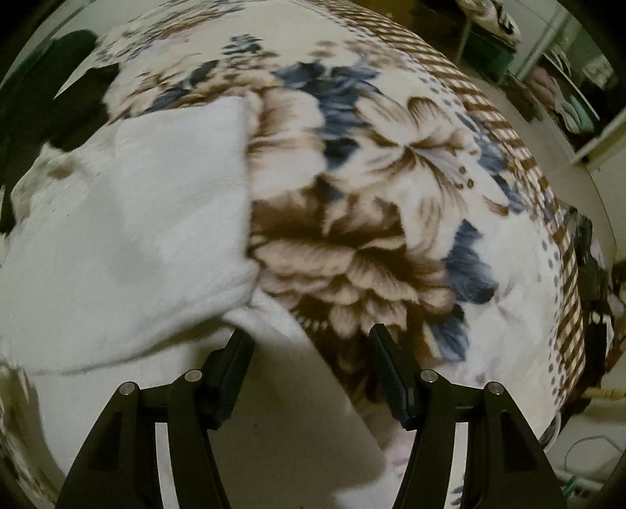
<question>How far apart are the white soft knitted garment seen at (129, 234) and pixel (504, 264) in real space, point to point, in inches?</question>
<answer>around 10.4in</answer>
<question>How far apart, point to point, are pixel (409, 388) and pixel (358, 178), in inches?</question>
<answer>around 4.9in</answer>
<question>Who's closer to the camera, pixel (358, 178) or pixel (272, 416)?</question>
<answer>pixel (272, 416)</answer>
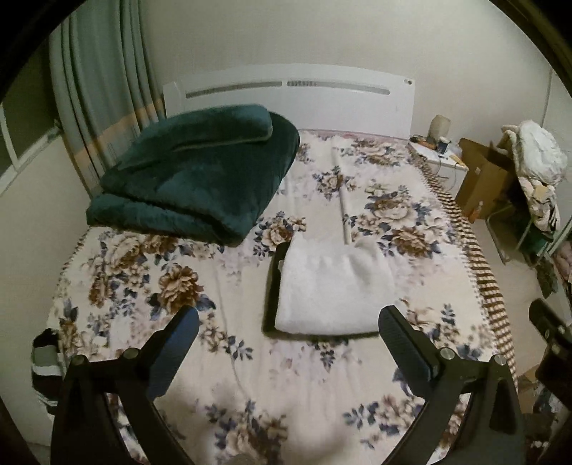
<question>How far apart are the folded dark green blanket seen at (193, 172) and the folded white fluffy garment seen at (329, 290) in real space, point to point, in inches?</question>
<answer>around 22.1in</answer>
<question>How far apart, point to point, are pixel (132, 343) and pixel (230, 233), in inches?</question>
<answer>around 16.9in</answer>
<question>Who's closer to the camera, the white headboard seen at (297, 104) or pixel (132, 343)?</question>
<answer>pixel (132, 343)</answer>
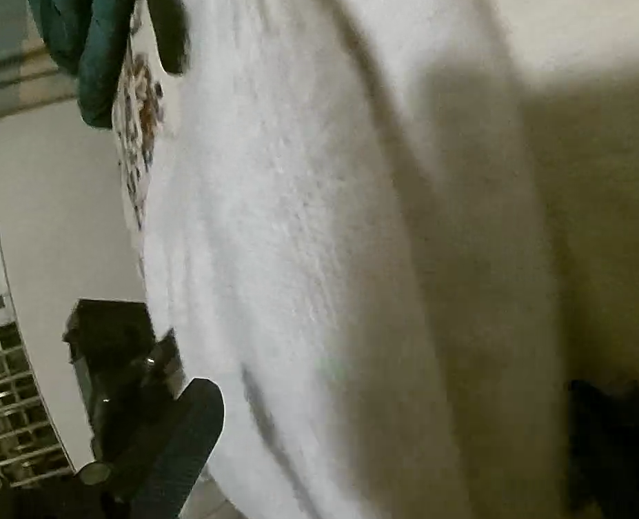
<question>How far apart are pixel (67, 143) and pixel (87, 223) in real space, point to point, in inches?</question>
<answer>around 11.2in</answer>
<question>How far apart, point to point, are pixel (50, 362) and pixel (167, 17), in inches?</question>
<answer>around 51.9in</answer>
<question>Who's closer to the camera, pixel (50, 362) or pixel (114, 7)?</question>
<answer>pixel (114, 7)</answer>
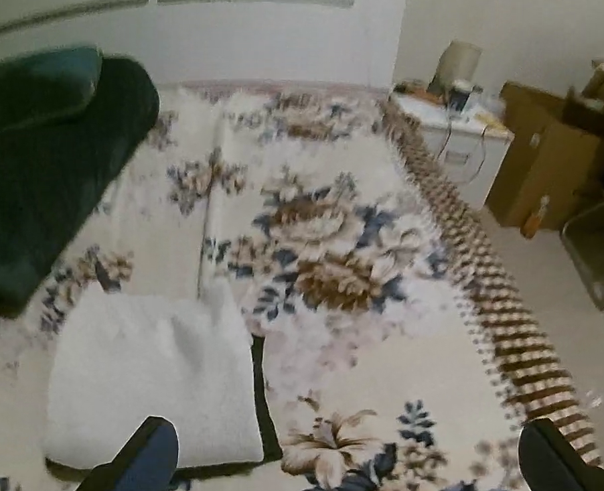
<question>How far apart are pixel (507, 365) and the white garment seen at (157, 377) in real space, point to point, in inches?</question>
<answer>around 20.6in</answer>
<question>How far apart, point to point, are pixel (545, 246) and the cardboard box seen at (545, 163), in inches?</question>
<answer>around 16.8in</answer>
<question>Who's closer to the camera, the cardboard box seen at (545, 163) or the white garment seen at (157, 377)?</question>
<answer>the white garment</answer>
